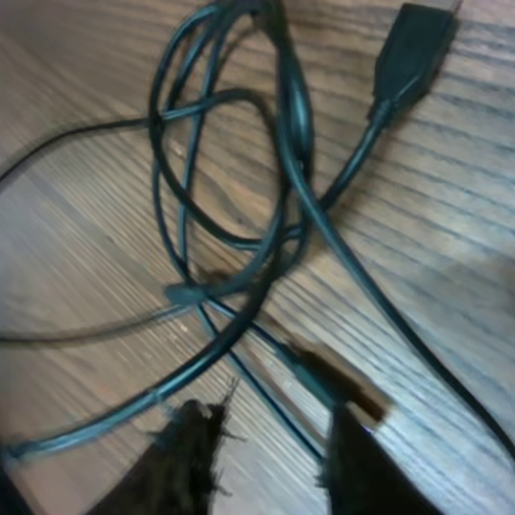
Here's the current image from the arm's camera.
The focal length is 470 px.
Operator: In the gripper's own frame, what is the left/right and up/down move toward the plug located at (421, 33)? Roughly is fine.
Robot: 42 mm to the right, 74 mm up
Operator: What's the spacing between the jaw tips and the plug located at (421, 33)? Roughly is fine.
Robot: 115 mm
